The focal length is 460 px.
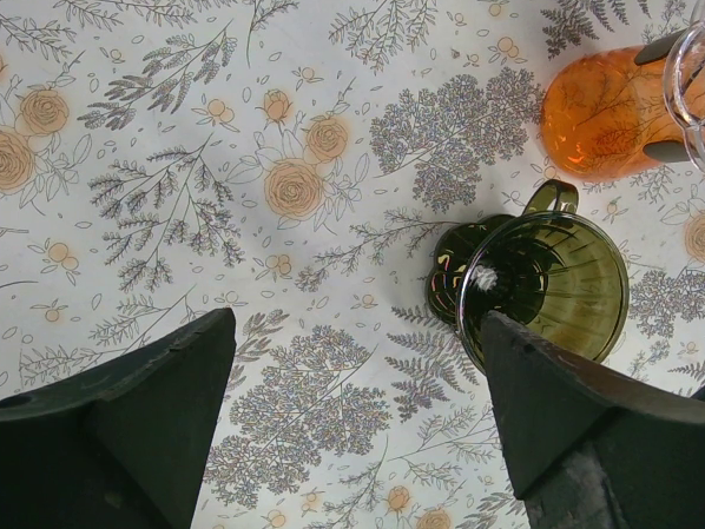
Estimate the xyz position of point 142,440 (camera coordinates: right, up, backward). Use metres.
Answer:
(-0.040, -0.033, -0.088)

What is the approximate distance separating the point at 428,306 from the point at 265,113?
0.175 meters

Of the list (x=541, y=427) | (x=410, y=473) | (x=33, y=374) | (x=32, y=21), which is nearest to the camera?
(x=541, y=427)

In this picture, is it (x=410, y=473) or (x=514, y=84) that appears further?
(x=410, y=473)

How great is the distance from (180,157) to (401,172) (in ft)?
0.484

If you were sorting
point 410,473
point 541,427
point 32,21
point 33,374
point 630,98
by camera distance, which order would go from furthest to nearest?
point 410,473 → point 33,374 → point 32,21 → point 630,98 → point 541,427

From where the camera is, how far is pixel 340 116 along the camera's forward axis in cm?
31.0

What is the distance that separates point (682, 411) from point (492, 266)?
0.894ft

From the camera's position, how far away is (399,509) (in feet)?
1.174

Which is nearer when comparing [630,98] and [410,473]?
[630,98]

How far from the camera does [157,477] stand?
94 mm

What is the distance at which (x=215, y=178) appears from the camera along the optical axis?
1.001 feet

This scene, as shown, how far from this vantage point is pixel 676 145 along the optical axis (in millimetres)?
234

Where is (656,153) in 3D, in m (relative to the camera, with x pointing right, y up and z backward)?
(0.170, 0.062, -0.252)

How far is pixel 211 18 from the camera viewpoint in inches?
11.45

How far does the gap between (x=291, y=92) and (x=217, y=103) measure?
0.049 m

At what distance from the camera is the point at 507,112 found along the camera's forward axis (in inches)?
12.74

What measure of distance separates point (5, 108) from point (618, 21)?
41.6 centimetres

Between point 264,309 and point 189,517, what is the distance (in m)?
0.212

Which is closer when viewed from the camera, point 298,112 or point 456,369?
point 298,112

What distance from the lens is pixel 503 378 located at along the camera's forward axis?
124 mm

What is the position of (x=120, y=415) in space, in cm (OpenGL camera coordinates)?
(-4.0, -2.6, -8.0)

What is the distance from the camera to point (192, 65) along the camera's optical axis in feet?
0.963
